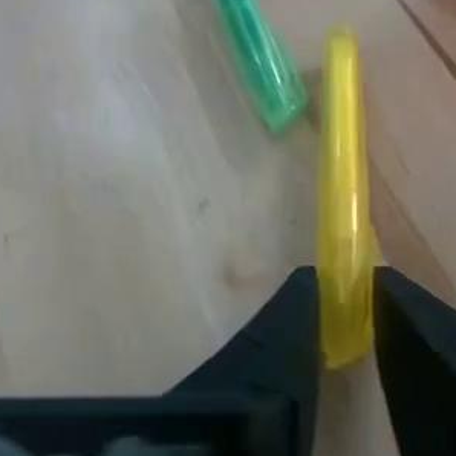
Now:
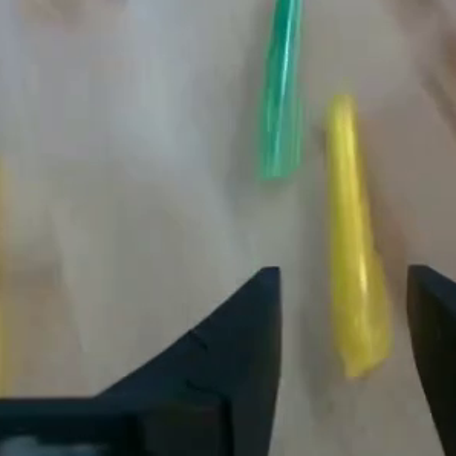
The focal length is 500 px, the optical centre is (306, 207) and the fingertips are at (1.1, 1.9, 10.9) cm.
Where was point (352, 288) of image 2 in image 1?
[342, 269]
